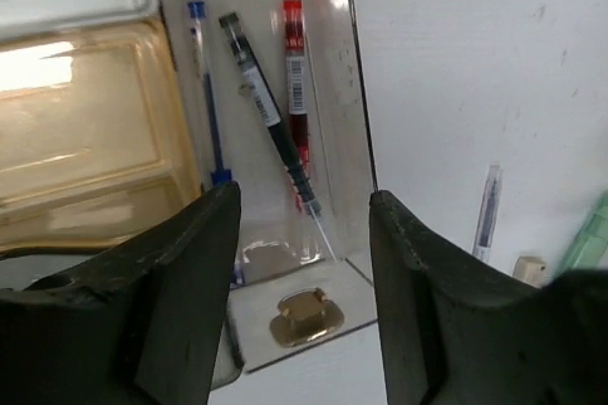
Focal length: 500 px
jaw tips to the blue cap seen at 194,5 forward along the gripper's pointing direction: 116 mm
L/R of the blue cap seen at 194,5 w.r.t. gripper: left
